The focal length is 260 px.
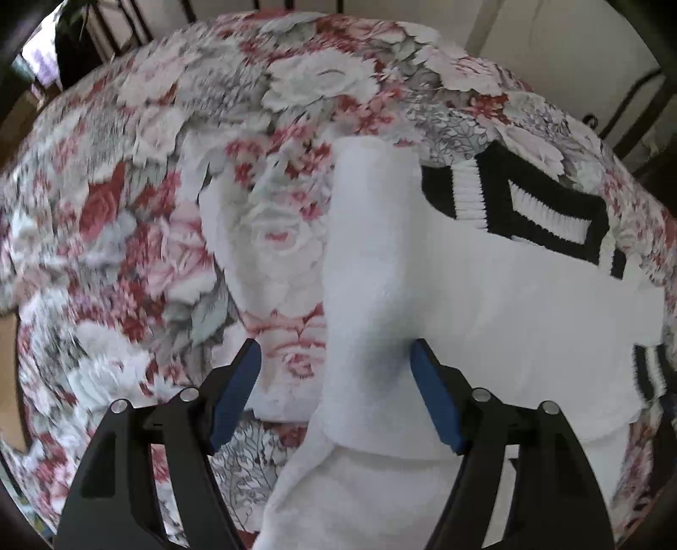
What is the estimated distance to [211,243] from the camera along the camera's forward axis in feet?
0.501

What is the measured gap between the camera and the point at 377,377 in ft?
0.379

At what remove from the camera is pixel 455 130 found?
0.536ft

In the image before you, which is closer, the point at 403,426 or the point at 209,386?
the point at 209,386

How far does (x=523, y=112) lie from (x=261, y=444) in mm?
365

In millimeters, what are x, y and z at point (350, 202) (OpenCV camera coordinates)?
(8, -37, 123)

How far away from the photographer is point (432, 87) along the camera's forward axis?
0.561 feet

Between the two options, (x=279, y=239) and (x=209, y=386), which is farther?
(x=279, y=239)

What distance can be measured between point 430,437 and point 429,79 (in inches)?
10.83

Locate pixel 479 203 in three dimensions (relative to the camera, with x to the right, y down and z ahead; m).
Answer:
(0.100, -0.052, 0.155)

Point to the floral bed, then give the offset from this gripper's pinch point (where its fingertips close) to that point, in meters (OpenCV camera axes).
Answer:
(126,211), offset (-0.177, -0.092, 0.032)

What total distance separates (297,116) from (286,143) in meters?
0.031

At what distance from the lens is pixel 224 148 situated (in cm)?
15.4

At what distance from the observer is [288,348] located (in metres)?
0.149

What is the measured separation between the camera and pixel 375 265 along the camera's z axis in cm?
11.5

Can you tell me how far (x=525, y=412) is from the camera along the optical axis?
6.2 centimetres

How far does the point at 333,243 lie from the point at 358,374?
0.064m

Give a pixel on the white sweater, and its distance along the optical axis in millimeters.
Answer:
[486, 296], 136 millimeters

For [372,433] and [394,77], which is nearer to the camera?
[372,433]
